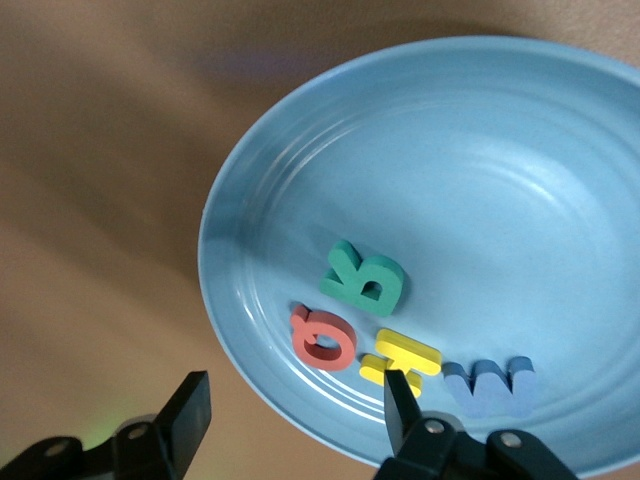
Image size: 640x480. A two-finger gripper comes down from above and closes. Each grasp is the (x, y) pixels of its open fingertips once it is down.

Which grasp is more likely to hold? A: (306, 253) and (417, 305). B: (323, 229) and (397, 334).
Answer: A

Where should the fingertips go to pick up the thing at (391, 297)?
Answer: [[303, 282], [429, 282]]

